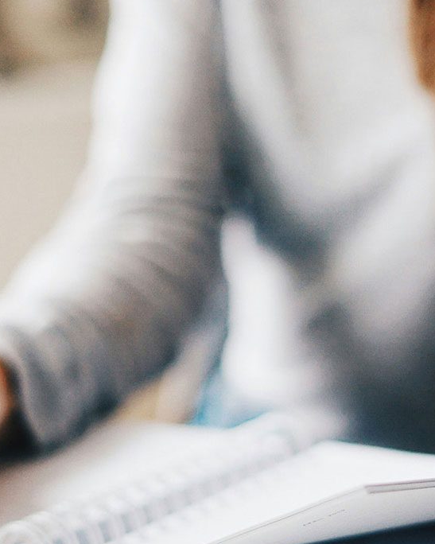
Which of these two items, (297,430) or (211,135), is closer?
(297,430)

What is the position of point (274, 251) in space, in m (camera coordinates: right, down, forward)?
(0.04, -0.02, 0.94)

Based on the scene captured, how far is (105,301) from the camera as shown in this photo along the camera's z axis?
76cm

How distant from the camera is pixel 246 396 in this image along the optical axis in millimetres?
940

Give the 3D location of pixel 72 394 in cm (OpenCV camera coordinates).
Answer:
(-8, 7, 69)

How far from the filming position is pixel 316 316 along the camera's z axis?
0.91 m

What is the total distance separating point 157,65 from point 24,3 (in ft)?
3.10

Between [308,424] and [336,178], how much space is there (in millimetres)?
192

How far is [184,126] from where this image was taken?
0.88 meters

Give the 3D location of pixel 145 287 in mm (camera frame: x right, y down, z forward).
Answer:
(-46, 10, 801)

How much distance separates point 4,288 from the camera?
174 centimetres

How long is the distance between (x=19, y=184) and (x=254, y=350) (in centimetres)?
87

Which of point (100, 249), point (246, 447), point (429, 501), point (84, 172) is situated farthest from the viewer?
point (84, 172)

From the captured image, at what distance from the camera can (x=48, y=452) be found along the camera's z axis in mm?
659

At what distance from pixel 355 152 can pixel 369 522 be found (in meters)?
0.46

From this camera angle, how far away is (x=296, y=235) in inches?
36.6

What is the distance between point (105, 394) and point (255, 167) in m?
0.28

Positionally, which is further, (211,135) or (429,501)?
(211,135)

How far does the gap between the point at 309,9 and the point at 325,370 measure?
0.87 ft

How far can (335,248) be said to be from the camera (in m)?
0.91

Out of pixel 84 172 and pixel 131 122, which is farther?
pixel 84 172

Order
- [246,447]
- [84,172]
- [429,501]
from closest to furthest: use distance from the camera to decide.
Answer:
[429,501] < [246,447] < [84,172]

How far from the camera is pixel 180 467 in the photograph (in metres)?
0.58
